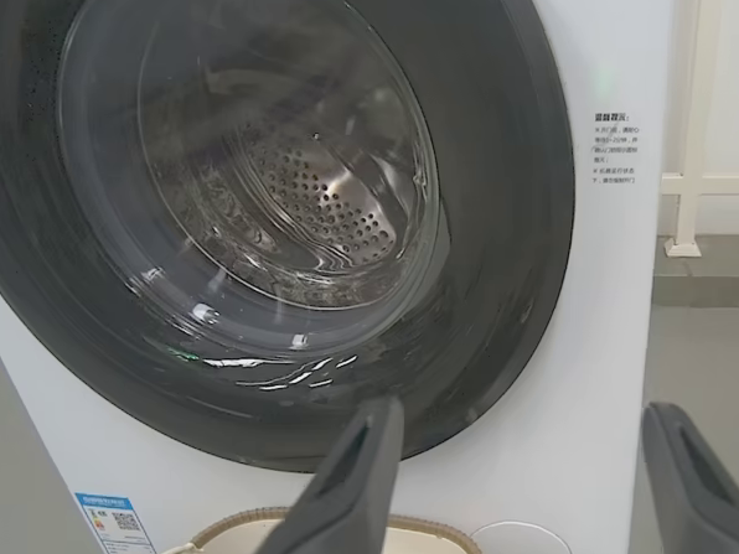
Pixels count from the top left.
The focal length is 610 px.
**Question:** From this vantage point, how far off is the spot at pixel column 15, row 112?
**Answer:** Approximately 48.5 centimetres

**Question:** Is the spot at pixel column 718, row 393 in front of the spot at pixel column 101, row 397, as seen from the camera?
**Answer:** No

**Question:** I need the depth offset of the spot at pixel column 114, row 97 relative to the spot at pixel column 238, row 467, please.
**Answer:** Approximately -8.5 centimetres

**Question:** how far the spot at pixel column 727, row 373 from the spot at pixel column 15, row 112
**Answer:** Approximately 92.5 centimetres

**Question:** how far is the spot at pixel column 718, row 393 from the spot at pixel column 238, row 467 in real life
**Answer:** Approximately 67.7 centimetres

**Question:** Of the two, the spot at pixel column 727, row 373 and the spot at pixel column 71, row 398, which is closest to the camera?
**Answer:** The spot at pixel column 71, row 398

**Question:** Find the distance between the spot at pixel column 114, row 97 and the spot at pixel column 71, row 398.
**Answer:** Approximately 27.4 centimetres

